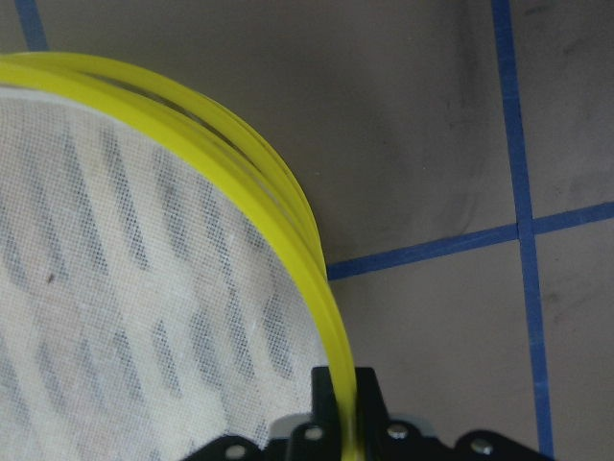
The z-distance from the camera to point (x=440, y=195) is 25.5 centimetres.
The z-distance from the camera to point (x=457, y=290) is 26.7 centimetres.
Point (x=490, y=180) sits 25.6 centimetres from the camera.
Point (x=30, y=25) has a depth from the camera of 22.0 centimetres.
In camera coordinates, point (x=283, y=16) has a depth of 23.0 centimetres.
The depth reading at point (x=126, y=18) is 22.4 centimetres.
